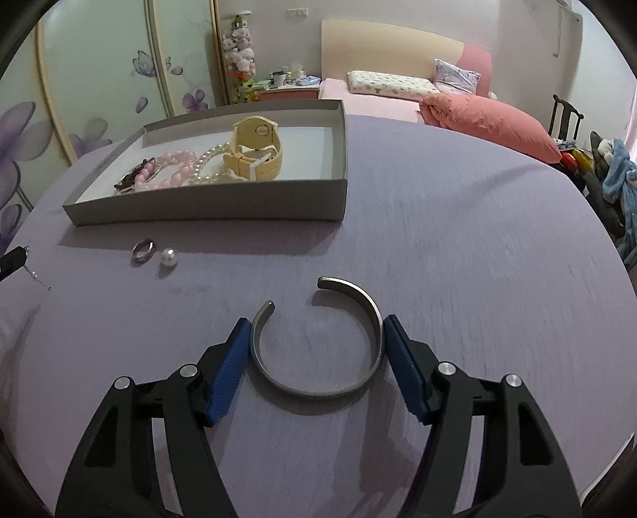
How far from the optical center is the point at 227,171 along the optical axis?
0.206 metres

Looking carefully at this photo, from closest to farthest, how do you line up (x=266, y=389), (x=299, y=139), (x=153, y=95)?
(x=266, y=389), (x=299, y=139), (x=153, y=95)

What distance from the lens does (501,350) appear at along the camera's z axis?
0.107 metres

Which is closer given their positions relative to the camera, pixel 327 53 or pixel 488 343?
pixel 488 343

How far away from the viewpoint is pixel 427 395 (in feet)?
0.205

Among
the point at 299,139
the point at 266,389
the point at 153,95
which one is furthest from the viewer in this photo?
the point at 153,95

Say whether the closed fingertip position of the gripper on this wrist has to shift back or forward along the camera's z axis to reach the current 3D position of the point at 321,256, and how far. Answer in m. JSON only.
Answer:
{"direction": "forward", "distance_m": 0.025}

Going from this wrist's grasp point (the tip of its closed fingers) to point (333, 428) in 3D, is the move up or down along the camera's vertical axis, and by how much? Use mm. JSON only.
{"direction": "down", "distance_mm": 40}

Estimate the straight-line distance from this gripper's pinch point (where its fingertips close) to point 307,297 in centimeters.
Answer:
1.8

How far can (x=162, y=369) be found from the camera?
0.348 feet

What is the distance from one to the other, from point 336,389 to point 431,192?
0.178 meters

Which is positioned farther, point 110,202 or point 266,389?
point 110,202

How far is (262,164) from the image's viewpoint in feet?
0.621

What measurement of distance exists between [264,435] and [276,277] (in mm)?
88

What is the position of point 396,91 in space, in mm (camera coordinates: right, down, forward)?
(521, -1112, 1302)

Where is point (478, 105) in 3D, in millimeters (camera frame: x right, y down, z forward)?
(724, -691, 770)

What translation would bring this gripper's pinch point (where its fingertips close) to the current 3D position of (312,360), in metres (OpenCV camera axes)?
(-0.004, 0.013, -0.016)

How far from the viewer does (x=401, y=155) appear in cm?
23.7

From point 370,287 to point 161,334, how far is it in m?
0.127

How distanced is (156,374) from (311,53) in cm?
222.1

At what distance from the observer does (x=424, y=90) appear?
1.265 m

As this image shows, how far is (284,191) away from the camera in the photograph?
0.151 m

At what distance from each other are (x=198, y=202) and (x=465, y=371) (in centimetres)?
20.2

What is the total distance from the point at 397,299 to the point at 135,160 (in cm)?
39.0

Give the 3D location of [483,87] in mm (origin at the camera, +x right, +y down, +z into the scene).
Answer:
(1415, -1467, 1354)

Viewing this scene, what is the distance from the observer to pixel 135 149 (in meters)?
0.283

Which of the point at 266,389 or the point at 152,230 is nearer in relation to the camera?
the point at 266,389
